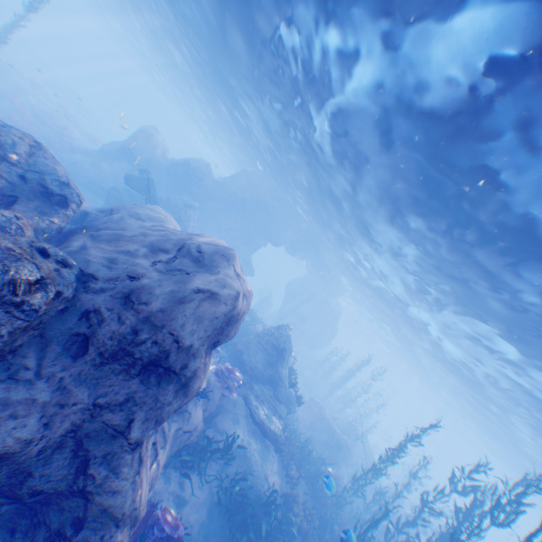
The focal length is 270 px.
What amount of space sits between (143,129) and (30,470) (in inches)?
1081

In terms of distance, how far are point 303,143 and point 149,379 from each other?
51.5ft

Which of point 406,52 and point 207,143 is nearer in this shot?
point 406,52

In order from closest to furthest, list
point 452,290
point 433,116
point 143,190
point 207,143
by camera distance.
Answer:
point 433,116
point 452,290
point 143,190
point 207,143

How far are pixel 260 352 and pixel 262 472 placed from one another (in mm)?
5798

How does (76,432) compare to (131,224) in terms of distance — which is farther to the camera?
(131,224)

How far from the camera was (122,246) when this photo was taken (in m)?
6.12

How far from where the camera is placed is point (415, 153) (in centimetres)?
959

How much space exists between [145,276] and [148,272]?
0.17 m

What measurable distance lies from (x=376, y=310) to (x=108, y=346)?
111 ft

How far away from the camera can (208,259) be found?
6.82 meters

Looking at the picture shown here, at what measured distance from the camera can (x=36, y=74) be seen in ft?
116

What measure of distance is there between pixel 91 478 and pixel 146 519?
3522mm

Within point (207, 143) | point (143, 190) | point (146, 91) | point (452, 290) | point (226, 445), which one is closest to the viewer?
point (226, 445)

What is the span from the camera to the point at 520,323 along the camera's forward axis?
11680mm

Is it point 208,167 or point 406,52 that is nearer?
point 406,52

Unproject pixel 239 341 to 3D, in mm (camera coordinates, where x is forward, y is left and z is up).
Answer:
(16469, 1930, -4297)

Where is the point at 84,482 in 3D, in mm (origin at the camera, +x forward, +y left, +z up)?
(4457, 3071, -3475)

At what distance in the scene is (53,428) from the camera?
4.29 meters

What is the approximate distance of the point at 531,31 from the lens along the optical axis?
5027 mm

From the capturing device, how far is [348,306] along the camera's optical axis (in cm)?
5256

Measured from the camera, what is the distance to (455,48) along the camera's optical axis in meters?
6.24

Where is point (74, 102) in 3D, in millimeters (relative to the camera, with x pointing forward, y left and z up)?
(40750, 29607, 25405)
